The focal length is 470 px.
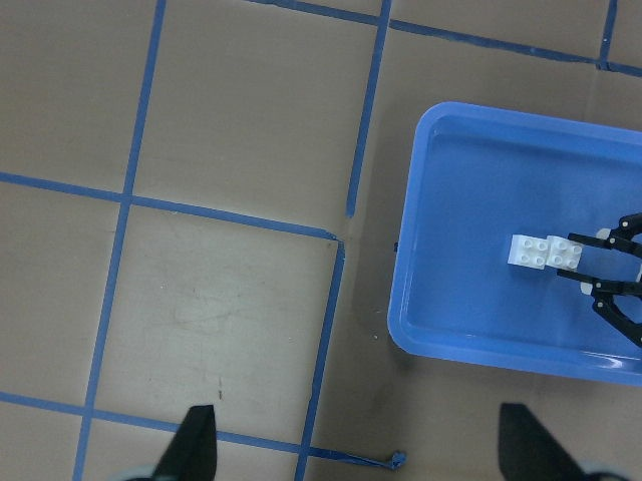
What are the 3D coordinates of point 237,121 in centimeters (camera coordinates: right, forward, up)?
(-9.4, 50.9, 13.2)

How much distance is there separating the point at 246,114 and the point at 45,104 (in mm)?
218

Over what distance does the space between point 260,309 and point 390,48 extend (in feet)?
1.050

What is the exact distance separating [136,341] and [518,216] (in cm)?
44.1

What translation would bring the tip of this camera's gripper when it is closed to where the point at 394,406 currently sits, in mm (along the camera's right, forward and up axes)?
(67, 356, -125)

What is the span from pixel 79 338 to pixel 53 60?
305 mm

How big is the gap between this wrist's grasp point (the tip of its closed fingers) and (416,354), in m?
0.339

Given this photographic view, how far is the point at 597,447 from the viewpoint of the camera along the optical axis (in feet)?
1.705

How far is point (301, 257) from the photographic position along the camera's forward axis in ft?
1.680

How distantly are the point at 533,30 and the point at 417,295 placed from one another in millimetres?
318

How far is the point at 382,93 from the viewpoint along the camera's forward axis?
0.510 meters

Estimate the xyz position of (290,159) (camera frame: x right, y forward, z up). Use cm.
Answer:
(-3.6, 51.0, 9.1)

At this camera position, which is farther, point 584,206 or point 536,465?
point 584,206

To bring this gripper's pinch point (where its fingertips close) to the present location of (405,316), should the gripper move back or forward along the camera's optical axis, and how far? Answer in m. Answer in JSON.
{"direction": "forward", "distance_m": 0.349}

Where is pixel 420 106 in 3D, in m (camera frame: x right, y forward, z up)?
(0.107, 0.511, 0.149)

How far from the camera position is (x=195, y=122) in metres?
0.508

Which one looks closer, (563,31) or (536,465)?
(536,465)

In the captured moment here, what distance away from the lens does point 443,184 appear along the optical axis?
511 millimetres

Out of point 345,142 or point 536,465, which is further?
point 345,142

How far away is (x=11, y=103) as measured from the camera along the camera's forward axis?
0.504m

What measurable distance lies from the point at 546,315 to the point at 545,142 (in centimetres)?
19.0

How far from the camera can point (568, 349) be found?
0.516m

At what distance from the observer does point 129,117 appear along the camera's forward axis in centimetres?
50.7

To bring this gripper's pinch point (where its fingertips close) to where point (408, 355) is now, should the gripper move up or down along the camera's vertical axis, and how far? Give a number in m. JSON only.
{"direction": "down", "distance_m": 0.068}

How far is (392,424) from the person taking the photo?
0.517m
